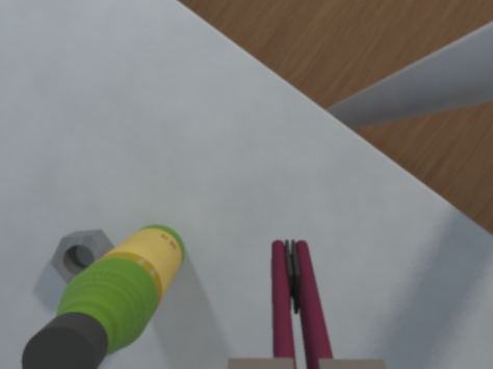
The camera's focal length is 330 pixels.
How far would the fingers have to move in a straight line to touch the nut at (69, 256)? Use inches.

It measures 9 inches.

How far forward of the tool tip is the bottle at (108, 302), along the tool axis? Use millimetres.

About 17 millimetres, forward only.

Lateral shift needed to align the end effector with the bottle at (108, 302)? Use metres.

0.09 metres left, approximately.

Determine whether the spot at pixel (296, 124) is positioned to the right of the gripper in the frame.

Yep.

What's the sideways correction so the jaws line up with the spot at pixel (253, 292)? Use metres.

Approximately 0.02 metres left.

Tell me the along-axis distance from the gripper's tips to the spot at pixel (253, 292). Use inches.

Roughly 5 inches ahead of the tips.

